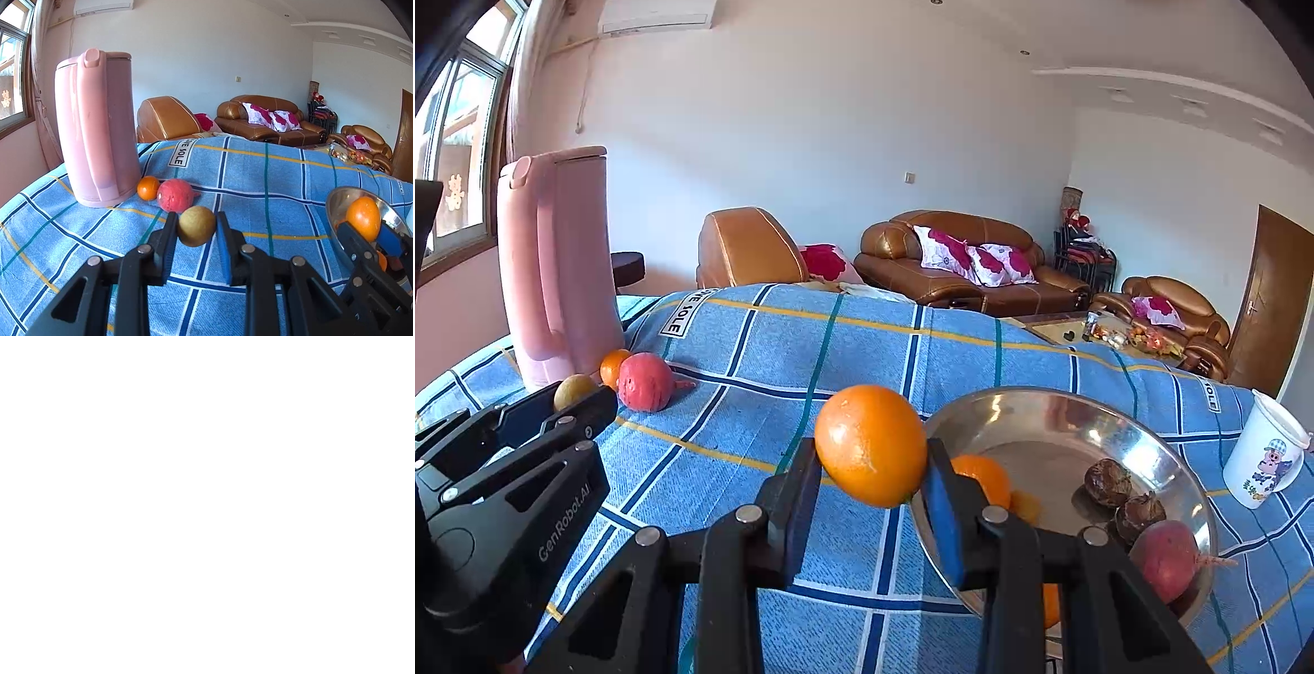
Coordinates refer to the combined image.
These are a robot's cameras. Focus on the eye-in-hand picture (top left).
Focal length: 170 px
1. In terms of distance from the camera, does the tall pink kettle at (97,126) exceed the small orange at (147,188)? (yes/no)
no
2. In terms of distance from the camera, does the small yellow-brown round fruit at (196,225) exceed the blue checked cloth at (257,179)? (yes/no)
no
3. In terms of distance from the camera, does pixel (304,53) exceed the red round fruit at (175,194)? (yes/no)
yes
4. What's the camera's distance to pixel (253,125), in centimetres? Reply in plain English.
The camera sees pixel (253,125) at a depth of 210.7 centimetres.
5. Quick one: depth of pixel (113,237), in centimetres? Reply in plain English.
The camera sees pixel (113,237) at a depth of 17.3 centimetres.
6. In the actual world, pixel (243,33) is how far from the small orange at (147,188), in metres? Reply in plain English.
The estimated distance from the small orange at (147,188) to pixel (243,33) is 3.181 metres.
